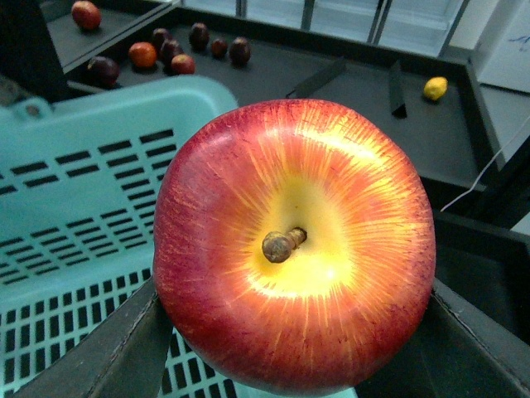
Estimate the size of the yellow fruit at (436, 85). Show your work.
True size: about 8.5 cm
Edge pixels: (430, 99), (441, 76)
Size in pixels = sqrt((441 - 430)^2 + (99 - 76)^2) = 25 px
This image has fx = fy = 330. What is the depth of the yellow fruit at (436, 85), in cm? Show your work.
Distance from the camera = focal length * true size / size in pixels = 330 * 8.5 / 25 = 112.2 cm
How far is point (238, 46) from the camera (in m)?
1.107
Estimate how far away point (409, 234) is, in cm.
7.3
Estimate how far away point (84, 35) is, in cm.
120.9
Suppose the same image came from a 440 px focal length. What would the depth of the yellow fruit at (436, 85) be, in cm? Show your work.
Distance from the camera = focal length * true size / size in pixels = 440 * 8.5 / 25 = 149.6 cm
